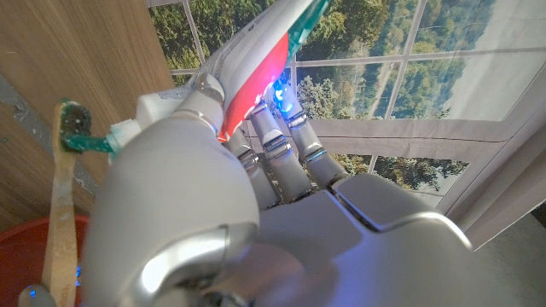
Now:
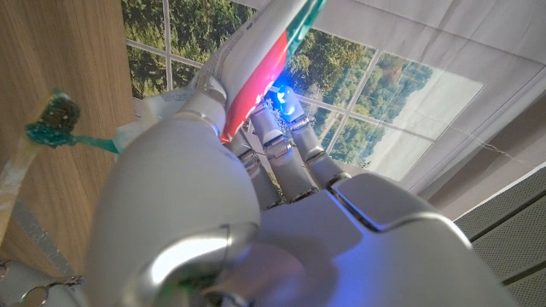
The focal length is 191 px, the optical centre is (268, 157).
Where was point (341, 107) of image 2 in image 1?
[396, 54]
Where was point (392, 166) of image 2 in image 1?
[487, 104]
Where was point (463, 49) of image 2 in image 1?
out of view
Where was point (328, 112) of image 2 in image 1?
[380, 65]
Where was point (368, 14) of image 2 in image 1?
out of view
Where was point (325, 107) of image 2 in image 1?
[374, 61]
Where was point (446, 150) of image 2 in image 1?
out of view
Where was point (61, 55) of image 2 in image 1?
[129, 100]
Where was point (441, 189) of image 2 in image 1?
out of view
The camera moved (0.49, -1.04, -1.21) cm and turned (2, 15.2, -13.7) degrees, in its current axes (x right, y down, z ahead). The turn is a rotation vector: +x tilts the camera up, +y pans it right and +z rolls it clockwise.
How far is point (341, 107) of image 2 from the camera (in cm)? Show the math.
In image 1: (396, 54)
Lens distortion: small, but non-square pixels can throw off triangulation
Estimated depth ≈ 40.4 cm
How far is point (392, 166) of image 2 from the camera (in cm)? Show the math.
In image 1: (487, 104)
Lens distortion: small
Without the rotation = (487, 104) rotated by (-2, -15.2, 13.7) degrees = (399, 158)
Disparity in y = 158 − 166 = -8 px, too small to triangulate
Estimated depth ≈ 46.6 cm
